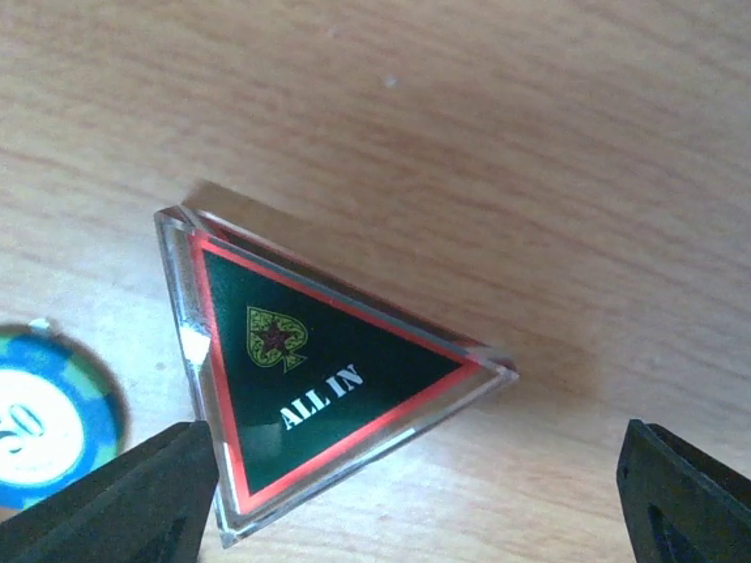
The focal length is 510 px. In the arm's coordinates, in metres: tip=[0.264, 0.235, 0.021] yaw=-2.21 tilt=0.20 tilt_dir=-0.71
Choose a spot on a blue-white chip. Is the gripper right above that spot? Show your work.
Blue-white chip: pixel (38, 414)
Spot straight below the gripper: (416, 428)
Gap right in the picture ≈ -0.076 m
Gap up in the picture ≈ 0.003 m
Picture right, in the arm's axes = (cos(yaw), sin(yaw)) = (cos(-2.21), sin(-2.21)) = (-0.597, -0.803)
Picture up, in the arm's axes = (-sin(yaw), cos(yaw)) = (0.803, -0.597)
Move = gap right · picture right + gap up · picture up = -0.076 · (-0.597, -0.803) + 0.003 · (0.803, -0.597) = (0.048, 0.059) m
New position = tip + move = (0.264, 0.235) + (0.048, 0.059) = (0.312, 0.294) m
Length of the move = √(0.048² + 0.059²) = 0.076 m
Lined up (within 0.02 m)? 0.076 ≥ 0.02, so no
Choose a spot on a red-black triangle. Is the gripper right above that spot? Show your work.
Red-black triangle: pixel (319, 362)
Spot straight below the gripper: (416, 428)
Gap right in the picture ≈ -0.019 m
Gap up in the picture ≈ 0.015 m
Picture right, in the arm's axes = (cos(yaw), sin(yaw)) = (cos(-2.21), sin(-2.21)) = (-0.597, -0.803)
Picture up, in the arm's axes = (-sin(yaw), cos(yaw)) = (0.803, -0.597)
Move = gap right · picture right + gap up · picture up = -0.019 · (-0.597, -0.803) + 0.015 · (0.803, -0.597) = (0.023, 0.006) m
New position = tip + move = (0.264, 0.235) + (0.023, 0.006) = (0.287, 0.241) m
Length of the move = √(0.023² + 0.006²) = 0.024 m
Lined up (within 0.02 m)? 0.024 ≥ 0.02, so no
